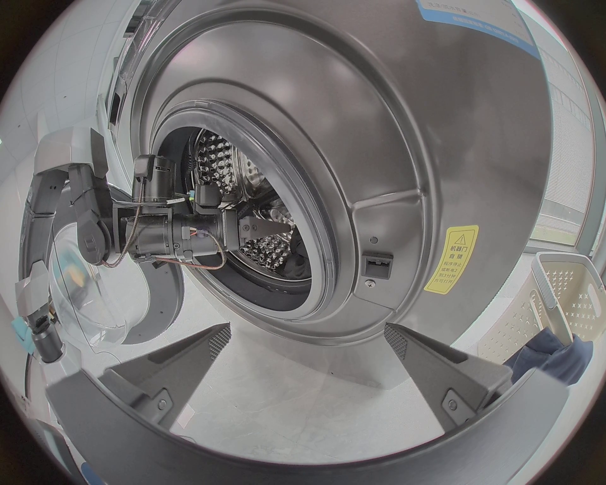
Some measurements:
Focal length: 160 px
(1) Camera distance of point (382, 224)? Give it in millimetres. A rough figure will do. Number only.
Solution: 89
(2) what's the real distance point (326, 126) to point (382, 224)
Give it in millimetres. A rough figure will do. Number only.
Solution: 61
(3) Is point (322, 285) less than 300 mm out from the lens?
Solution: Yes
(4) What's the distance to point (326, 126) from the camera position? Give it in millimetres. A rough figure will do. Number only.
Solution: 72
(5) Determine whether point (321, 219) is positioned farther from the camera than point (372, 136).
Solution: Yes
